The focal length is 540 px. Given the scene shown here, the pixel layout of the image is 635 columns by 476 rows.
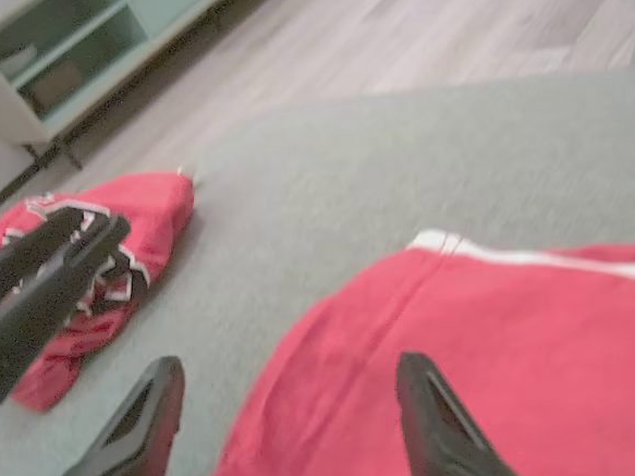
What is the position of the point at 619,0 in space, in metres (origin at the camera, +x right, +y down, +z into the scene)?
(0.612, -0.477, 1.212)

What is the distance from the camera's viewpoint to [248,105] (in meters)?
1.696

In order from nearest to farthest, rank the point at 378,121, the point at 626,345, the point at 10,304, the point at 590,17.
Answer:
the point at 626,345
the point at 10,304
the point at 378,121
the point at 590,17

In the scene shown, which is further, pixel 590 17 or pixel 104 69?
pixel 104 69

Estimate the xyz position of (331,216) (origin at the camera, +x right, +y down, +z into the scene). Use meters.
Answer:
(0.008, -0.012, 0.327)

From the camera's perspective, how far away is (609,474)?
0.118 m

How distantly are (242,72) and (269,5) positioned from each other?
26.14 inches

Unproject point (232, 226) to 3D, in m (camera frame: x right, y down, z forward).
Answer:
(-0.059, -0.008, 0.374)

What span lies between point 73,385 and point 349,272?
188 mm

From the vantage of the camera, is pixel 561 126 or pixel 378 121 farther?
pixel 378 121

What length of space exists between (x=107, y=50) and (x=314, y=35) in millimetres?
901

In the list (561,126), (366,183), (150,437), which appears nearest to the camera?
(150,437)

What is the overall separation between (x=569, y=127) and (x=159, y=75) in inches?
93.35

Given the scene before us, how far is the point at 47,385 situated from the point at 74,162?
184.1 cm

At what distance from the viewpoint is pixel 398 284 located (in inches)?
6.84

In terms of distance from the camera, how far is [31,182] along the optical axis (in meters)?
2.141

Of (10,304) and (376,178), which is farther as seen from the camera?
(376,178)

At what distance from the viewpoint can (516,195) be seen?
27.1cm

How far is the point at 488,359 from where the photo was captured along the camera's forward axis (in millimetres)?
149

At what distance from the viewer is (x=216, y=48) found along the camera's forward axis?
233.4 centimetres

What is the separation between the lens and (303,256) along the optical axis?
0.307 metres

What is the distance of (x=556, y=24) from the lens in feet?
4.092

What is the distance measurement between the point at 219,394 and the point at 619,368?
175 millimetres
